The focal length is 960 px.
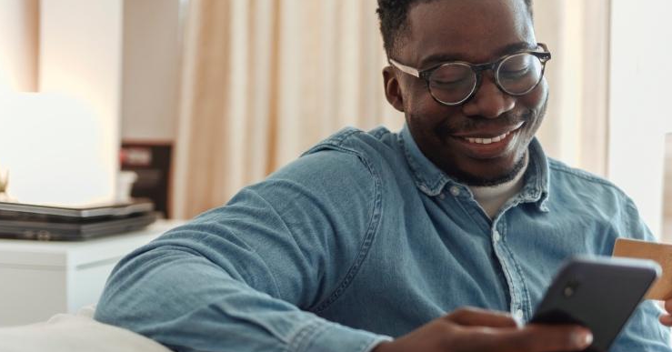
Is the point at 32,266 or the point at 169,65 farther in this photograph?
the point at 169,65

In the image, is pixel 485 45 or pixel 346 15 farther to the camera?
pixel 346 15

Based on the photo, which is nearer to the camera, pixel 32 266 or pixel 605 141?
pixel 32 266

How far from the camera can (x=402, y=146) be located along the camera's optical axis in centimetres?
129

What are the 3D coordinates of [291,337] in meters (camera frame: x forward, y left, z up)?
(0.78, 0.04, -0.13)

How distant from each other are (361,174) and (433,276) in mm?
149

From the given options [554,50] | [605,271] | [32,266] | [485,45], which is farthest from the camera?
[554,50]

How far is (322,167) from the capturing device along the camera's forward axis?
3.66 ft

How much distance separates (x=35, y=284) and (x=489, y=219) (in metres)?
1.14

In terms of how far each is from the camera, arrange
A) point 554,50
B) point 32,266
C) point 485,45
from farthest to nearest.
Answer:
point 554,50 > point 32,266 > point 485,45

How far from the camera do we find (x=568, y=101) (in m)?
2.75

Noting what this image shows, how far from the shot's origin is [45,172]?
7.63 feet

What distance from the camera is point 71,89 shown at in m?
2.68

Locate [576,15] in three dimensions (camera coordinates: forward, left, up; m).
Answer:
(2.73, -0.68, 0.46)

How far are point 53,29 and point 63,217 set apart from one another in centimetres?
75

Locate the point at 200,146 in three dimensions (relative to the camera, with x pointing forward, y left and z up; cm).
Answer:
(304, 42, 9)

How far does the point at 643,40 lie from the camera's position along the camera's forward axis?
8.91ft

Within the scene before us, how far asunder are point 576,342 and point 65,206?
1.71 metres

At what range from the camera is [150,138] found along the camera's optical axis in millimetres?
3124

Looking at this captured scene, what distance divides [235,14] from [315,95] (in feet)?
1.12

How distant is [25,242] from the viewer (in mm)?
2098

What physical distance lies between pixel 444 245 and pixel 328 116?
1743mm

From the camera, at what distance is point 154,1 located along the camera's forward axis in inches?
121
